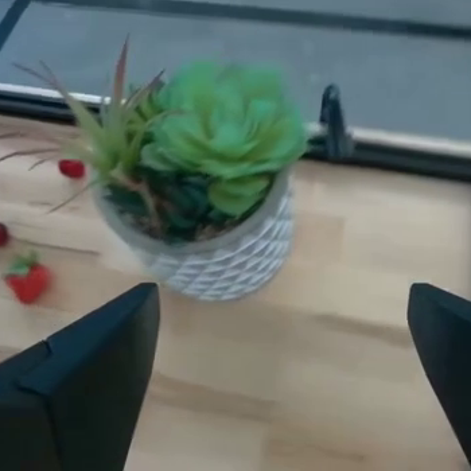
Query: Gripper-frame vertical error to the potted plant? (in cm)
Result: up: 1.3 cm
Query: Measure the sideways offset of the red strawberry at pixel [28, 276] from the jaws. (in cm)
Result: left: 19.8 cm
Query: Exercise: find the lateral displacement from the fingertips to the white plant pot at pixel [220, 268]. (in cm)
Result: left: 3.3 cm
Query: How far should you strafe to line up with the potted plant? (in cm)
Result: left: 4.6 cm
Query: From the tips of the fingers, how far forward along the approach axis is the potted plant? (in cm)
Result: ~14.5 cm
